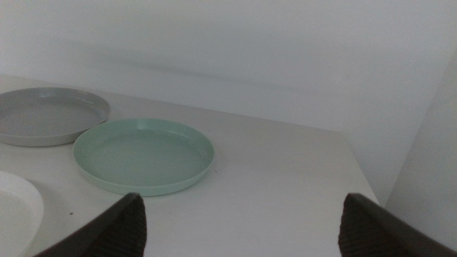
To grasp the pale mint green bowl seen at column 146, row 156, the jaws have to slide left.
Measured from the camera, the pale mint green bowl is 45 cm away.
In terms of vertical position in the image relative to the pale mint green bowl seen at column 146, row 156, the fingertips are further down.
